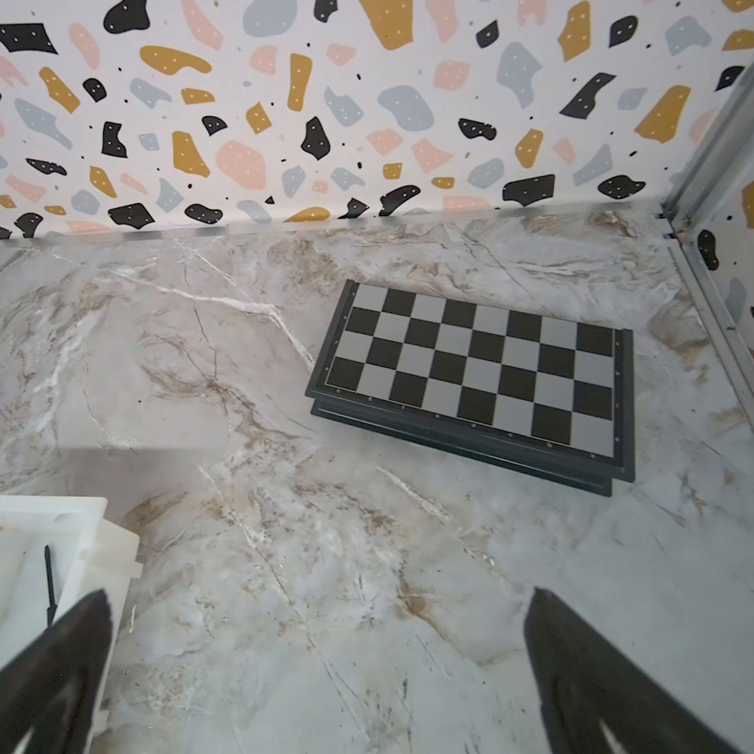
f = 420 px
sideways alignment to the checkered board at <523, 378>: 6.3 in right
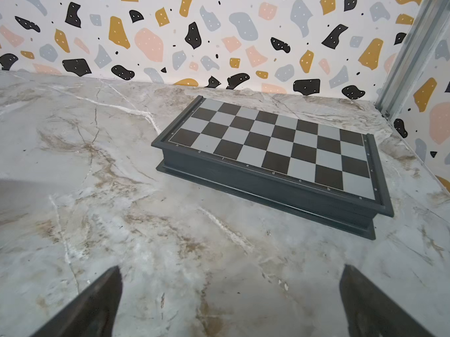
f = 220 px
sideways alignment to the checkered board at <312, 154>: 3.5 in right
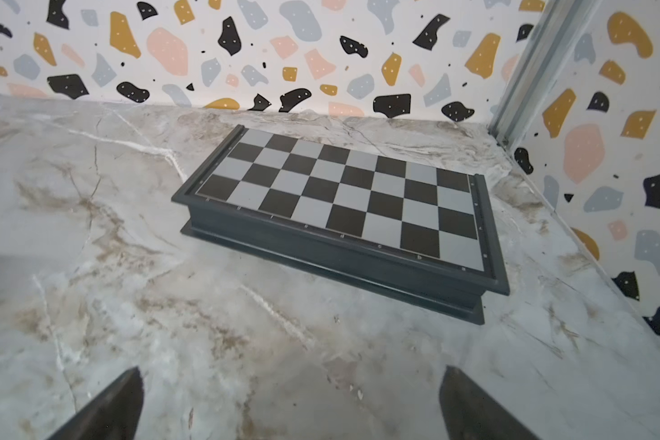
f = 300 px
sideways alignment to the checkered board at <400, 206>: 3.3 in right
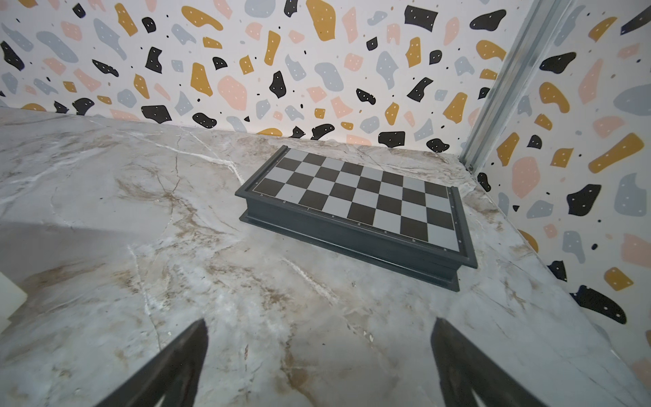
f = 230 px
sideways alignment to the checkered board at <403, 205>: 3.6 in right
